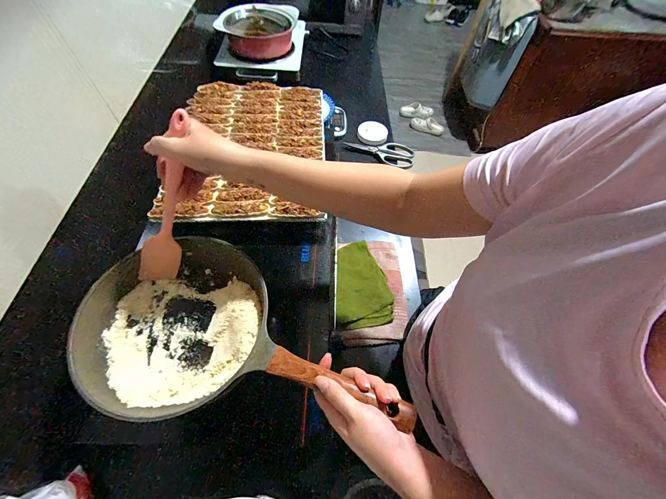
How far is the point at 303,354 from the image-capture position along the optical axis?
508 mm

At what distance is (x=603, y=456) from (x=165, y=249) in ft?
1.619

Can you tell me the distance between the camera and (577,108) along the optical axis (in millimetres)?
1832

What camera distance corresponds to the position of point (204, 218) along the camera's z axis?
51.8 cm

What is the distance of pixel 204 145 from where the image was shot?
1.114 feet

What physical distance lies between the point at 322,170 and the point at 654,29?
7.430 ft

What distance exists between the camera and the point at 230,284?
0.460 meters

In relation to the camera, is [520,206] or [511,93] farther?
[511,93]

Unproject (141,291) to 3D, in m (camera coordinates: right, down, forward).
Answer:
(-0.299, 0.065, 0.444)

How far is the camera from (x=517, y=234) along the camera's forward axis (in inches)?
9.55

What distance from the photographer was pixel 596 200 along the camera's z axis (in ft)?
0.636

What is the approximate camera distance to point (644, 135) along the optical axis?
177 mm

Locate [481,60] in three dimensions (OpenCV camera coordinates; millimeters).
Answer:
(885, -1126, 1693)

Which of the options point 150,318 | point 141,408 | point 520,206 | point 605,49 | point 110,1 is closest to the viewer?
point 520,206

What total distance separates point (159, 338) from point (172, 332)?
0.062 feet

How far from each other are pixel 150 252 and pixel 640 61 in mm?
2494

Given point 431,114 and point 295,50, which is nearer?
point 295,50

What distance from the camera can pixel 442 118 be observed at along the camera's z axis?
7.369ft

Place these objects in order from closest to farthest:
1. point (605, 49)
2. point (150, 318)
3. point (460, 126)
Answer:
point (150, 318), point (605, 49), point (460, 126)

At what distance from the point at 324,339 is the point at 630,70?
7.657 ft

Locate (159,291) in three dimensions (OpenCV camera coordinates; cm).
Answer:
(-27.5, 6.7, 44.9)

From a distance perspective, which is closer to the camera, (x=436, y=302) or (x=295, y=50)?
(x=436, y=302)

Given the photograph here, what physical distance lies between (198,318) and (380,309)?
0.332 metres
